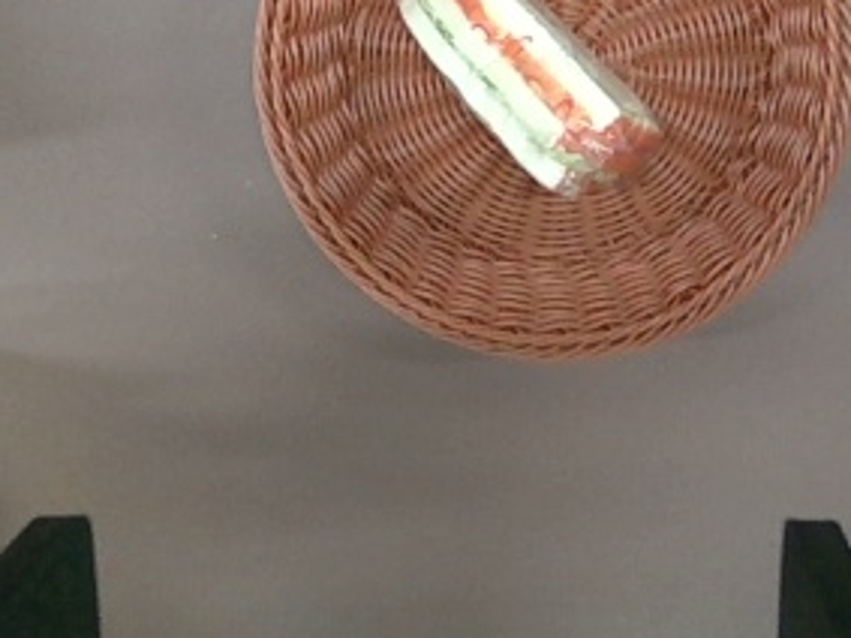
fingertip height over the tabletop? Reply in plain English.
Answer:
The drop is 46.7 centimeters.
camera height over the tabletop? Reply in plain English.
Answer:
The camera is at 61.8 centimeters.
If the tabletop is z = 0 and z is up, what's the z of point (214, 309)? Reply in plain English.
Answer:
It's 0.0 centimeters up.
